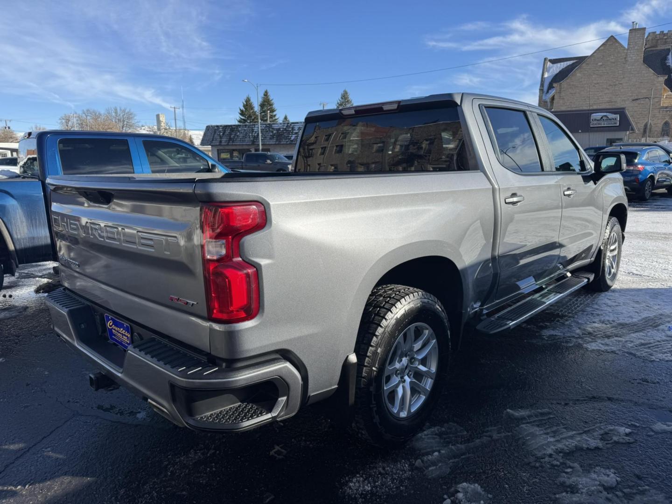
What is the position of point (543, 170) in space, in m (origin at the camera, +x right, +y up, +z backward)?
(1.73, 0.68, -3.90)

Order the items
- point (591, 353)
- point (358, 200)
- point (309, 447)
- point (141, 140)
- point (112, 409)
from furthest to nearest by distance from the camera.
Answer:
point (141, 140) → point (591, 353) → point (112, 409) → point (309, 447) → point (358, 200)

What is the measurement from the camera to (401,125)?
11.7ft

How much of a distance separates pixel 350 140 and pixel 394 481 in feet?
8.42

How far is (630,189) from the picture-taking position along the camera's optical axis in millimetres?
14688

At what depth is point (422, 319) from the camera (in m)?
2.61

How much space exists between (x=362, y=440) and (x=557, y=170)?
3.03m

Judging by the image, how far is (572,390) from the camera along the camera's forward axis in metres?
3.31

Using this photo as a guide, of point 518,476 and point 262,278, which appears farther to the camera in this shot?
point 518,476

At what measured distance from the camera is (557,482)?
2.35 m

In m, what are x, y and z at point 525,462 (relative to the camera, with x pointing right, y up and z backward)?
(1.02, -1.13, -2.51)

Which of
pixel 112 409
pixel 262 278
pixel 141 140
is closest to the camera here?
pixel 262 278

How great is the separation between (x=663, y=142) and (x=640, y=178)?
40.0 m

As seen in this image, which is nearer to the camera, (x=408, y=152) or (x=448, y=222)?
(x=448, y=222)

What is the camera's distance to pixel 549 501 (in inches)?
87.7

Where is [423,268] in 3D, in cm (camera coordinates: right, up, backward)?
(56, -11, -297)

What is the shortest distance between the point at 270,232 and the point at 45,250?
4906mm

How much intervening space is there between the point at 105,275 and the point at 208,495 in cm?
124

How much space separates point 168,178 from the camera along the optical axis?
2203mm

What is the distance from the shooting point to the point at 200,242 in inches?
73.1

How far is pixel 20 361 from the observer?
3914mm

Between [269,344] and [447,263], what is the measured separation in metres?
1.38

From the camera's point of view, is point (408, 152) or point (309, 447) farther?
point (408, 152)
